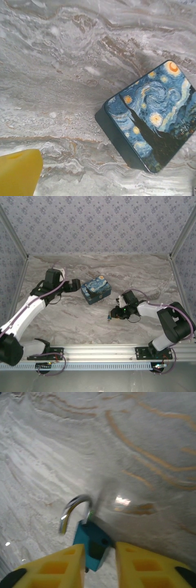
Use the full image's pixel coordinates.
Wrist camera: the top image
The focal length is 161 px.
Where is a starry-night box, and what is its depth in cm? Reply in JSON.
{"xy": [156, 118], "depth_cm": 25.3}
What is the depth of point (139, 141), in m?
0.231
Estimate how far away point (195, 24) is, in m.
0.504
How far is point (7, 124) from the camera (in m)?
0.243
